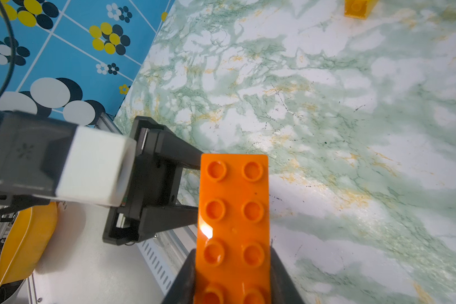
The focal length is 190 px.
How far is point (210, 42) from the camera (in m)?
0.420
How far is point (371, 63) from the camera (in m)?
0.255
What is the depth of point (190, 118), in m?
0.398
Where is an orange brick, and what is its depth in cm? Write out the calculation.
Pixel: (232, 294)
Edges: (197, 236), (269, 237)
Span in the image = sqrt((269 - 197)^2 + (237 - 236)^2) = 72 px
Physical span ≈ 3.0 cm
Distance = focal length * physical span / span in the image = 190 * 3.0 / 72 = 7.9 cm
